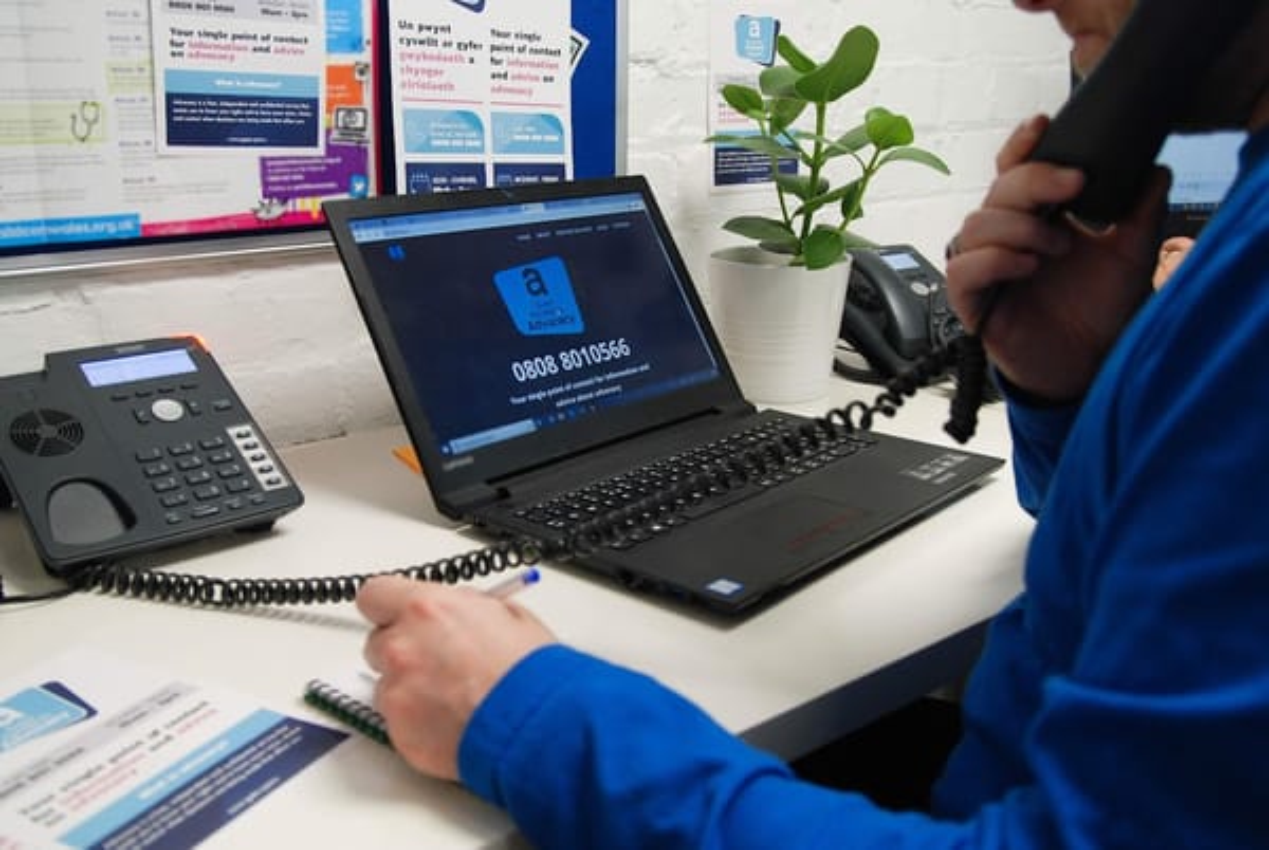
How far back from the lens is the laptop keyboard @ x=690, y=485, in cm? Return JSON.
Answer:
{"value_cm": 140.8}
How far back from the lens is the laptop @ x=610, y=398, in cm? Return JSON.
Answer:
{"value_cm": 156.3}
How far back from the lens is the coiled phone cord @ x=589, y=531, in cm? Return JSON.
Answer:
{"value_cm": 133.0}
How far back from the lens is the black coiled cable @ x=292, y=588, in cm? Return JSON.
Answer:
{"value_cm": 127.3}
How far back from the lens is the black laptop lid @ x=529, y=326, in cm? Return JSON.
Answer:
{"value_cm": 152.4}
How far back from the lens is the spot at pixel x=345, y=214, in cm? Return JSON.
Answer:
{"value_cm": 143.4}
